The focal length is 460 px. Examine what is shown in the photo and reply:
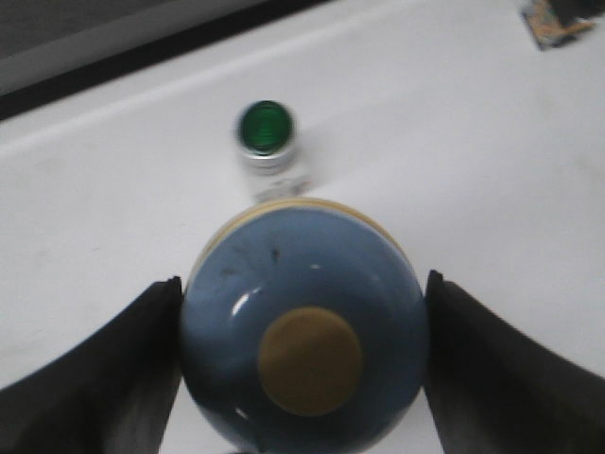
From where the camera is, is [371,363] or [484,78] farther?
[484,78]

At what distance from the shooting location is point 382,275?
96 mm

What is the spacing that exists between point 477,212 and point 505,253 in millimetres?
28

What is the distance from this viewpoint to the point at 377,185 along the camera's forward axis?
277 mm

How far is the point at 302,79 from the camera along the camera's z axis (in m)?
0.293

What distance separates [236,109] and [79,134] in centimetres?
9.4

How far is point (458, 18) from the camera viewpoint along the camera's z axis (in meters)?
0.307

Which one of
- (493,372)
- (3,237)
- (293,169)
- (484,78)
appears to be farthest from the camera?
(484,78)

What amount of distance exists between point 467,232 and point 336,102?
11.1 centimetres

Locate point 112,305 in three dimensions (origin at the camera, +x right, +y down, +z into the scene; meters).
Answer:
(-0.104, 0.054, 0.254)

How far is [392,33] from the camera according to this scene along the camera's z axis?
0.994 ft

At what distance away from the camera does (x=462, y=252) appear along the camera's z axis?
26.8cm

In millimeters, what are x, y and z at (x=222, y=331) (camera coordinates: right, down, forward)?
(-16, 25, 93)

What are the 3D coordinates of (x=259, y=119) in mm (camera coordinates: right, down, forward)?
(-19, -37, 200)

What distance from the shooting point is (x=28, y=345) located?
247mm

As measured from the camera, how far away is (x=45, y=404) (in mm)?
66

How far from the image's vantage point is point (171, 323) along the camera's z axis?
10.5 centimetres

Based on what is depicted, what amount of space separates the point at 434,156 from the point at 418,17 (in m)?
0.097

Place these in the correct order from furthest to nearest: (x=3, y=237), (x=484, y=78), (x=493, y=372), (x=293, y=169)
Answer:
(x=484, y=78)
(x=3, y=237)
(x=293, y=169)
(x=493, y=372)

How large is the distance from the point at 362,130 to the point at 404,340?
20.5cm

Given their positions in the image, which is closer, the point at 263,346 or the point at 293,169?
the point at 263,346

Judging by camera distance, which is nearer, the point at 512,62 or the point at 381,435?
the point at 381,435

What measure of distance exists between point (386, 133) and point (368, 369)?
21.2cm
